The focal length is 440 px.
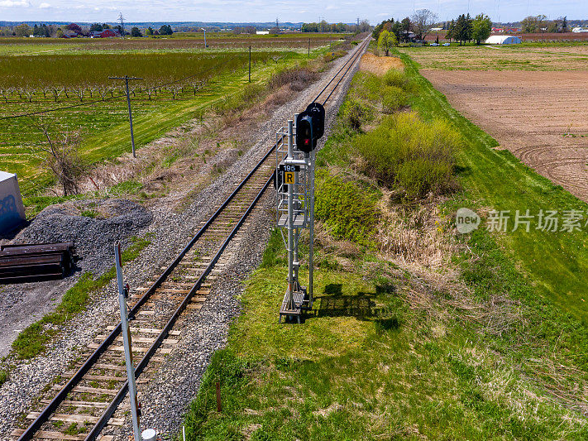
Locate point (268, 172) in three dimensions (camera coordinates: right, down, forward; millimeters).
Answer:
(-1329, -2503, 23119)

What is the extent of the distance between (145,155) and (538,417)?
1064 inches

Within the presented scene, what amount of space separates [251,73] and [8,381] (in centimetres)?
6977

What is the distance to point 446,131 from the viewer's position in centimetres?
2321

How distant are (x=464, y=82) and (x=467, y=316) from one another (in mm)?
56797

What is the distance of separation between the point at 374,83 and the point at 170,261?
1213 inches

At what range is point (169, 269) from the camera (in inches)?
575

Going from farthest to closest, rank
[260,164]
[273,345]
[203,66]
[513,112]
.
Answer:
[203,66], [513,112], [260,164], [273,345]

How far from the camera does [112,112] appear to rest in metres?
46.0

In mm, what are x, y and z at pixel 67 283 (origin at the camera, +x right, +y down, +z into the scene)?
(-7325, 2035, 14555)

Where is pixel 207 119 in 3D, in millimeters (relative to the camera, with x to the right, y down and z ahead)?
(-7821, -9195, 40562)

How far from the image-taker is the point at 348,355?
426 inches

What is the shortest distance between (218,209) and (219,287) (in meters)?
5.78

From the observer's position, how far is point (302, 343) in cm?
1126

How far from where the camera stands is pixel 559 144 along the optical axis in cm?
3035

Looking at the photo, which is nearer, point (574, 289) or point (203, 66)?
point (574, 289)

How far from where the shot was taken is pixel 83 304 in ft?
43.4

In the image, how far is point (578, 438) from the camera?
8576mm

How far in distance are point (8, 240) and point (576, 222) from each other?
915 inches

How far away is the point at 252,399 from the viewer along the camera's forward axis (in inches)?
370

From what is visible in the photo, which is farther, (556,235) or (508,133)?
(508,133)

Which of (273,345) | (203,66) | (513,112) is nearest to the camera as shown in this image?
(273,345)

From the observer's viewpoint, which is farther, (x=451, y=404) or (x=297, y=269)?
(x=297, y=269)
